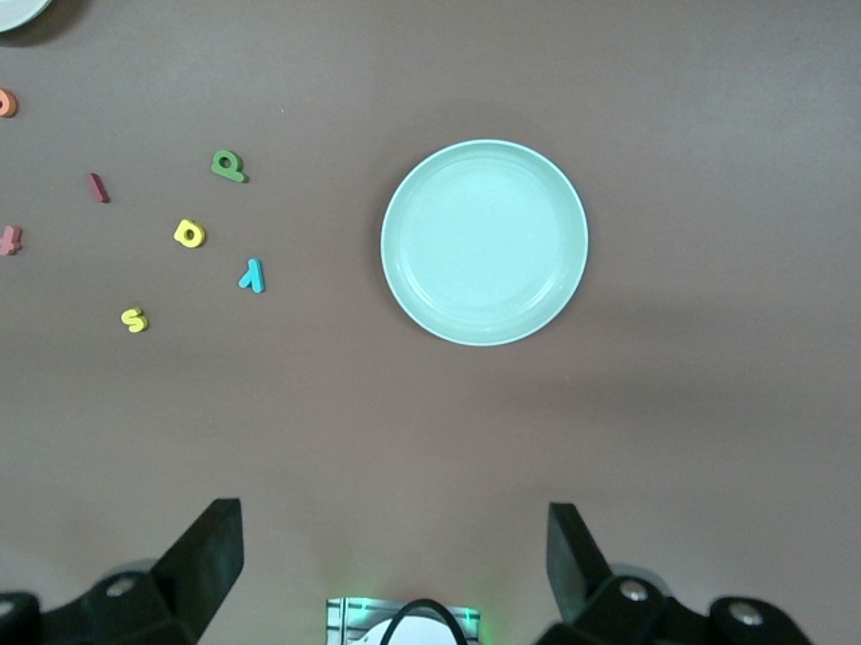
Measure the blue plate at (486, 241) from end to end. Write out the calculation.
True span: about 19.8 cm
Edges: (381, 242), (587, 242)
Span in pixels = 587 - 381 = 206 px
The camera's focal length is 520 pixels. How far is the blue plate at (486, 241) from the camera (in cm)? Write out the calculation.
Distance = focal length * true span / span in pixels = 520 * 19.8 / 206 = 50.0 cm
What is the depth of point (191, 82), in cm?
48.4
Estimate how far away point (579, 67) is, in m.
0.474
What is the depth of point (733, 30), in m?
0.463
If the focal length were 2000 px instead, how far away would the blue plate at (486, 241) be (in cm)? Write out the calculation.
Distance = focal length * true span / span in pixels = 2000 * 19.8 / 206 = 192.2 cm
